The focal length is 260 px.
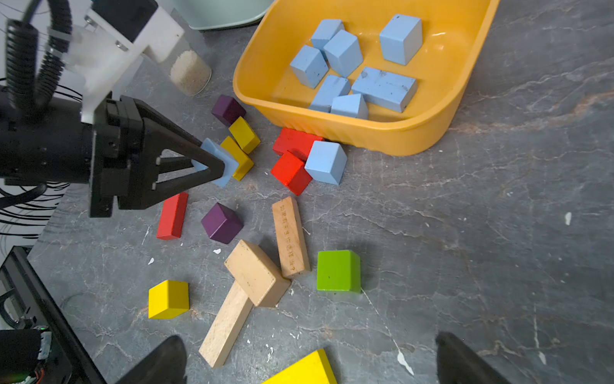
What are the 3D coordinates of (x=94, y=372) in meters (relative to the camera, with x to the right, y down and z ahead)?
(-0.269, 0.214, 0.326)

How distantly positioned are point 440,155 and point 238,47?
0.379m

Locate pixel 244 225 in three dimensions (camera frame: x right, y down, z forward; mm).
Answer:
(-74, 37, 306)

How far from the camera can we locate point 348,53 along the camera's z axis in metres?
0.290

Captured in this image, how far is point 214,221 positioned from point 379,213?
177 mm

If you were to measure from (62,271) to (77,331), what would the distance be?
5.18 inches

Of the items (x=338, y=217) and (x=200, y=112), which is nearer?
(x=338, y=217)

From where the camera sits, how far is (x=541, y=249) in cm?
17.9

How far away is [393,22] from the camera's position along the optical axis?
270 millimetres

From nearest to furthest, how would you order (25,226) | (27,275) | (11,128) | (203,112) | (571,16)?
(11,128), (571,16), (203,112), (27,275), (25,226)

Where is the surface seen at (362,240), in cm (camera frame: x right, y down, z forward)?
(5.1, 4.2, 23.8)

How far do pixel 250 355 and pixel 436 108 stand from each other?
255 mm

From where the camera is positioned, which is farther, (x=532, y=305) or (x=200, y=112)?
(x=200, y=112)

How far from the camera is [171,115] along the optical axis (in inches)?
18.42

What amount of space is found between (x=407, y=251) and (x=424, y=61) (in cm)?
18.6

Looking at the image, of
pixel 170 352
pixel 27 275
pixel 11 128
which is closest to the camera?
pixel 170 352

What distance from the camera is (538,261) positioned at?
178 mm

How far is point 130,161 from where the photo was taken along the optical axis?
18.8cm

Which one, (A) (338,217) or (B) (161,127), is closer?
(B) (161,127)

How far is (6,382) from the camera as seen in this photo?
331 mm

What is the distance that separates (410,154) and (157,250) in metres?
0.341

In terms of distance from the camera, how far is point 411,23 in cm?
26.0

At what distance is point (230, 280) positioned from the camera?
28.5cm
